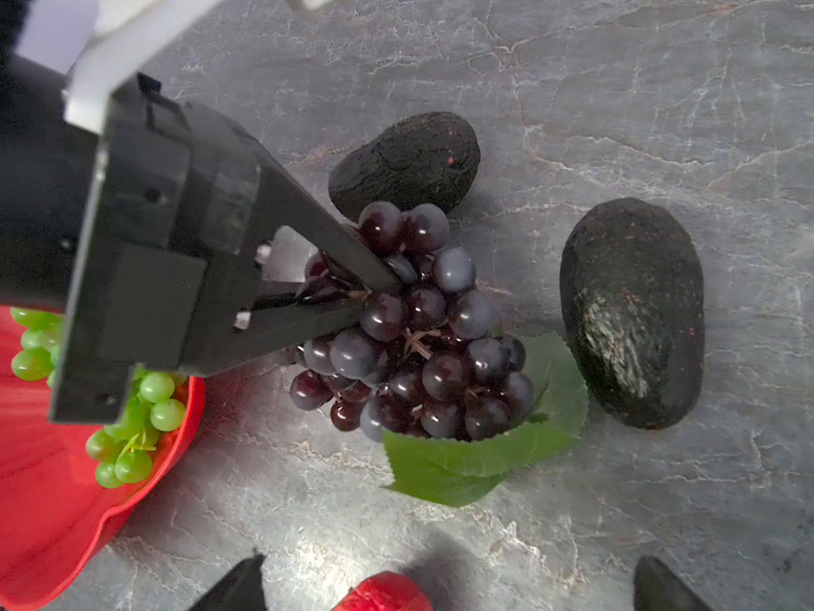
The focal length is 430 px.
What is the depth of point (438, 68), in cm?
30.5
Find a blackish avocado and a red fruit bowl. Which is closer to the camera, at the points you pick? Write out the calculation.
Blackish avocado: at (628, 270), depth ≈ 16.6 cm
Red fruit bowl: at (20, 513), depth ≈ 27.3 cm
Compare the depths: 16.6 < 27.3
Closer: blackish avocado
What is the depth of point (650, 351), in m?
0.16
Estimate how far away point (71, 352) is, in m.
0.09
